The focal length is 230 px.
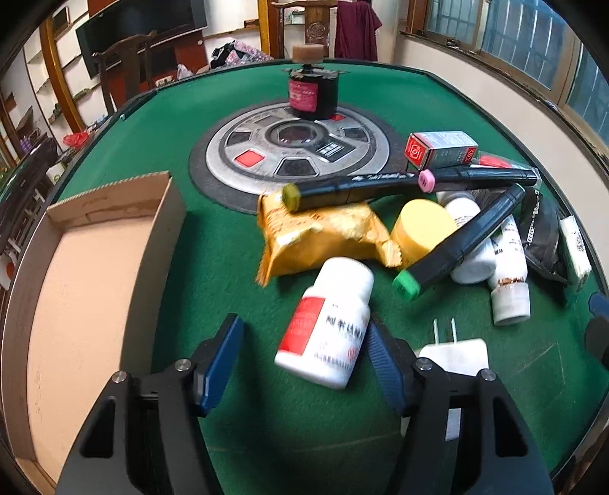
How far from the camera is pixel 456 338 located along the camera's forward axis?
0.115m

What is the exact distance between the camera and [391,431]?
91mm

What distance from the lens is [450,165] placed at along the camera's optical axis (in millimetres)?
198

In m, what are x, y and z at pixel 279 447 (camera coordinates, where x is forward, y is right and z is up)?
(0.090, -0.012, -0.097)

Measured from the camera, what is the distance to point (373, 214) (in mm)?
140

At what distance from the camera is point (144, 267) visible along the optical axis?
10.6cm

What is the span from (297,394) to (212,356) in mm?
53

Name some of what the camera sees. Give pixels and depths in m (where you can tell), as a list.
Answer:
- white pill bottle (326, 324): 0.090 m
- cardboard box (88, 274)
- white charger plug (457, 352): 0.089 m
- green felt table (213, 244): 0.153 m
- crinkled yellow packet (324, 236): 0.120 m

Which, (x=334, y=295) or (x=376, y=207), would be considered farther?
(x=376, y=207)

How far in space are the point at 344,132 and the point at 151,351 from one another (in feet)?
0.844

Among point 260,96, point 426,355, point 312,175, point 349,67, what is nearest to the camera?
point 426,355

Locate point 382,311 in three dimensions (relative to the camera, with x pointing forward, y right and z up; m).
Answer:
(0.128, 0.046, -0.032)

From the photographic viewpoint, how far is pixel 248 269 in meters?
0.143

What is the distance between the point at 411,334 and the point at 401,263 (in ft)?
0.139

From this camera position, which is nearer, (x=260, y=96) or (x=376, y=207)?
(x=376, y=207)

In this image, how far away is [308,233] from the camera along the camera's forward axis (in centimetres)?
11.9

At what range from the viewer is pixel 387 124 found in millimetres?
239

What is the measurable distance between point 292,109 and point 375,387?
0.919 feet
